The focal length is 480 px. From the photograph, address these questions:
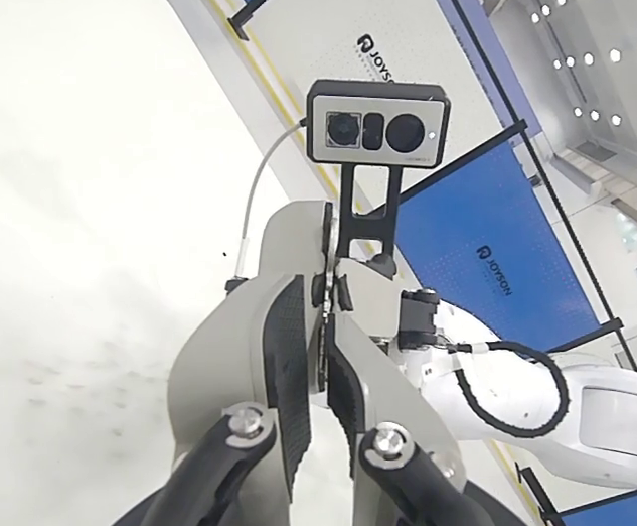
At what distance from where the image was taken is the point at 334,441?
1.573 feet

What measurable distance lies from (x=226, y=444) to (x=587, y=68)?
8493 millimetres

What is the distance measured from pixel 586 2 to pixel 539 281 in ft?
18.740

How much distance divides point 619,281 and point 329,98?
7.295 meters

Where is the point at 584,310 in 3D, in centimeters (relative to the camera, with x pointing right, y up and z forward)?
(171.0, -30.0, 301.4)

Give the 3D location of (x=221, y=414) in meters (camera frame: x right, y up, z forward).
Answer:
(-0.018, -0.028, 0.086)

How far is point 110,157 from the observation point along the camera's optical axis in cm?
39.3

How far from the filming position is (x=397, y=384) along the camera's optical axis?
10.3 cm

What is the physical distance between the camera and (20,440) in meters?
0.228

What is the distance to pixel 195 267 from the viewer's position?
1.390ft

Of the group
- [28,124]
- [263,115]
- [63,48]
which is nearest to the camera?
[28,124]

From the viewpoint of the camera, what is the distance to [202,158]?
52.4cm

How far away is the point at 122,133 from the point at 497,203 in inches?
111.55

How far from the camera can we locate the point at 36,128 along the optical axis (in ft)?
1.123

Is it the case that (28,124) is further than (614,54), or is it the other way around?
(614,54)

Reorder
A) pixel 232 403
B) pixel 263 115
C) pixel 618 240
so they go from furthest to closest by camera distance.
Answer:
pixel 618 240
pixel 263 115
pixel 232 403

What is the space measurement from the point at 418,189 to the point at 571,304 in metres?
1.235

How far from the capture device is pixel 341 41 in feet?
9.254

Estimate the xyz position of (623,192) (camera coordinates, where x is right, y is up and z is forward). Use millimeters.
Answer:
(4380, 1015, 6868)

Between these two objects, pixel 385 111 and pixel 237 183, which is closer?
pixel 385 111

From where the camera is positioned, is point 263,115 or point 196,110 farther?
point 263,115

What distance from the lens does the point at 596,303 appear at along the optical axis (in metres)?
3.035

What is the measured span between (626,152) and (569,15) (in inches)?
85.83
